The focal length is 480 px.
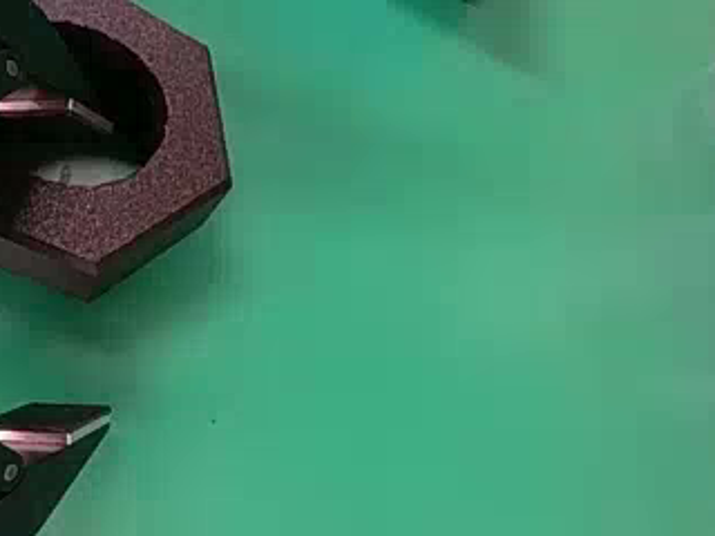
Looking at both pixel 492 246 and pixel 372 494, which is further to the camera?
pixel 492 246

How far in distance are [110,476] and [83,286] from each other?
2.59 inches

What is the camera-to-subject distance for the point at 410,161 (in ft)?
0.84

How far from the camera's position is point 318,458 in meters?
0.19

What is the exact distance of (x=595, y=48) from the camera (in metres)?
0.38

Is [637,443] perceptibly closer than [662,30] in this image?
Yes

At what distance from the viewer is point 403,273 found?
9.36 inches

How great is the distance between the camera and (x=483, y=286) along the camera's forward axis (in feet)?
0.87

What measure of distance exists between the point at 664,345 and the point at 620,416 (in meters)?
0.08

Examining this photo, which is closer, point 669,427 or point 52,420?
point 52,420

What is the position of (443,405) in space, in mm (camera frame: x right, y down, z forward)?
(41, 66, 233)

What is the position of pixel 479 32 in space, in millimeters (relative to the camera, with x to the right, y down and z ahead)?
(77, -151, 313)

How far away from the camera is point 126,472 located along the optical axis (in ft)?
0.52

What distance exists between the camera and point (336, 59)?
9.72 inches

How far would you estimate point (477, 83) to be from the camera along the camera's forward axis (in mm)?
300

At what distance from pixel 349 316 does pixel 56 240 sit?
12.4 cm

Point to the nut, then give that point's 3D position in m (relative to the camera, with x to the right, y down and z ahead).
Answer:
(157, 206), at (-0.059, -0.018, 0.140)

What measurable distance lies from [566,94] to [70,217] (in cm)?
33.4
